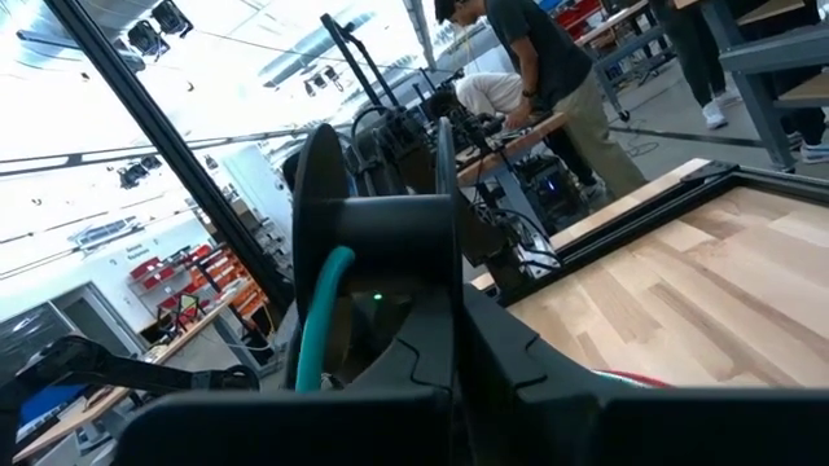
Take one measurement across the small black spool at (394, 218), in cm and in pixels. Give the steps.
Real size ≈ 4.1 cm
Edges: (293, 224), (453, 216)
Size in the image = √((453 - 293)² + (224 - 216)²) = 160 px
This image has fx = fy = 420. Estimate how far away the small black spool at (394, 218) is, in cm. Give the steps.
Depth = focal length · real size / size in the image = 420 · 4.1 / 160 = 10.8 cm
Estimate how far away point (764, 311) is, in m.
0.40
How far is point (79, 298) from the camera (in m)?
3.87
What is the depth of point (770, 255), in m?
0.47
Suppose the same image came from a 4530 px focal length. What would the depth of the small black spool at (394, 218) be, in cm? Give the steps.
Depth = focal length · real size / size in the image = 4530 · 4.1 / 160 = 116.1 cm
